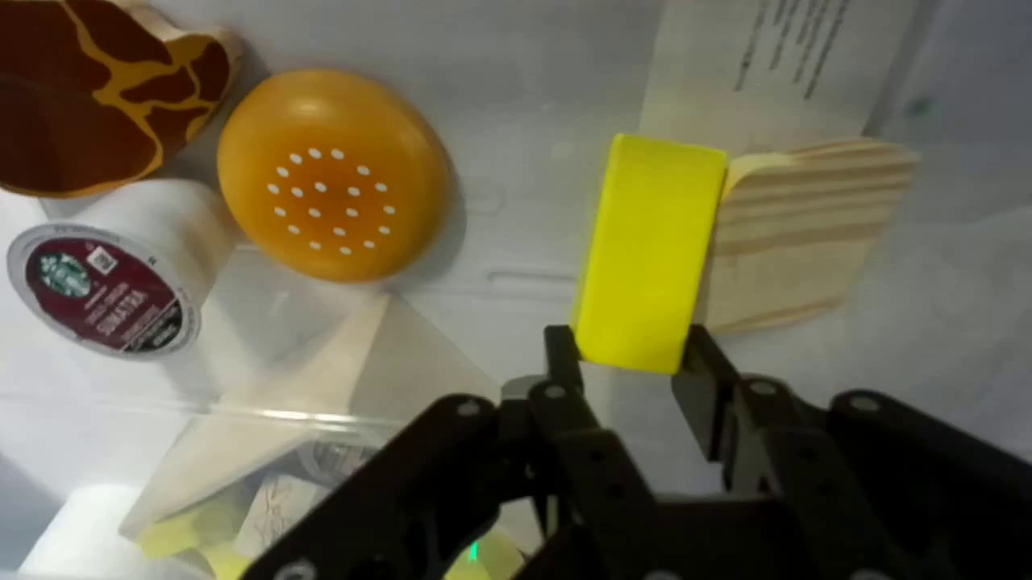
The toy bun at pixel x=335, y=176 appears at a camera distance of 18 centimetres.
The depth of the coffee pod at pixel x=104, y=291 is 17 centimetres.
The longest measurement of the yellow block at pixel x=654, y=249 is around 6 centimetres.
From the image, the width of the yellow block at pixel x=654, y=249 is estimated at 3 centimetres.
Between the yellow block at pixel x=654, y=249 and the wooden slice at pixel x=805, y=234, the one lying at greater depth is the wooden slice.
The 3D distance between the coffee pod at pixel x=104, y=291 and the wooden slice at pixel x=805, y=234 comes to 21 centimetres.
